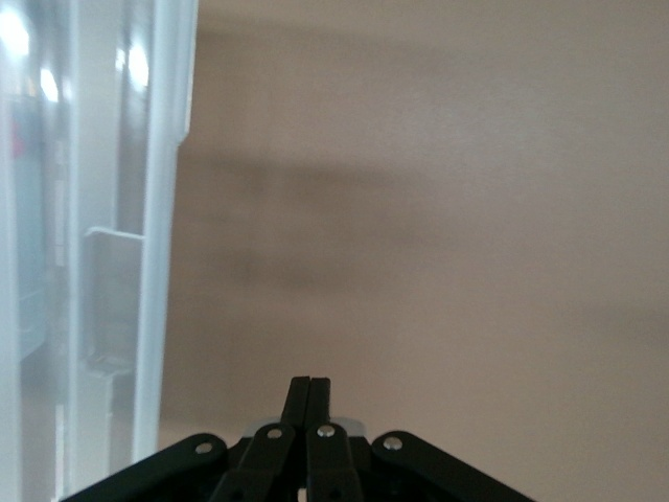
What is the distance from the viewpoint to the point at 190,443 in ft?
0.358

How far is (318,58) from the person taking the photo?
1.114 feet

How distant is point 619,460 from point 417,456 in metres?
0.416

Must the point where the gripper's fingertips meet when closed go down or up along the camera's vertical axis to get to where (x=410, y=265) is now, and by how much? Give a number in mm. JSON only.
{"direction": "up", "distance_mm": 48}

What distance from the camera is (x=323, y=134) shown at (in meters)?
0.354

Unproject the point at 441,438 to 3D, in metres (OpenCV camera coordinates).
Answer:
(0.107, 0.190, 0.411)

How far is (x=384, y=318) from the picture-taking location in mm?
388

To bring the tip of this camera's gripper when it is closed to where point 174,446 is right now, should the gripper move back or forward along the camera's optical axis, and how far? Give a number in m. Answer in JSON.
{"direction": "back", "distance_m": 0.052}

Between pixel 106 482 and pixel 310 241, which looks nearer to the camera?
pixel 106 482

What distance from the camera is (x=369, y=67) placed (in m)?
0.337

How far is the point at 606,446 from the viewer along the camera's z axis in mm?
391

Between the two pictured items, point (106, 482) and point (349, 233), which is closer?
point (106, 482)

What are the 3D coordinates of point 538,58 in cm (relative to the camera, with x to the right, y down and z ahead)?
(16.1, -15.6, 32.0)

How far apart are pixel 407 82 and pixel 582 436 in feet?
1.229

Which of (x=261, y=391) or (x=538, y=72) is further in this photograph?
(x=261, y=391)

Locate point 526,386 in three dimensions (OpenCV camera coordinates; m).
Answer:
(0.182, 0.129, 0.387)

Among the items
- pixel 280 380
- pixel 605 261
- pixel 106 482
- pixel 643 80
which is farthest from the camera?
pixel 280 380

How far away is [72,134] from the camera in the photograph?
0.817 ft

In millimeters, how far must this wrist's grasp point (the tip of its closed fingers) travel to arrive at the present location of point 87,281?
190

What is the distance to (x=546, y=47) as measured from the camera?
0.318 meters

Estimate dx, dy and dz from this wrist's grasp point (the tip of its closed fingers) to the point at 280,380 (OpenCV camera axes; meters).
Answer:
(-0.047, 0.072, 0.252)

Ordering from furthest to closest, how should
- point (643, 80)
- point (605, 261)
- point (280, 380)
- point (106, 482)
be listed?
point (280, 380), point (605, 261), point (643, 80), point (106, 482)

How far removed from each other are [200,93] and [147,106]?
0.131 m

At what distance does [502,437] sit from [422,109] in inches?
12.84

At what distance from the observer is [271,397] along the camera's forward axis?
0.422 metres

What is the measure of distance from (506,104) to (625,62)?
92 millimetres

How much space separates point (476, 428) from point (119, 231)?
14.46 inches
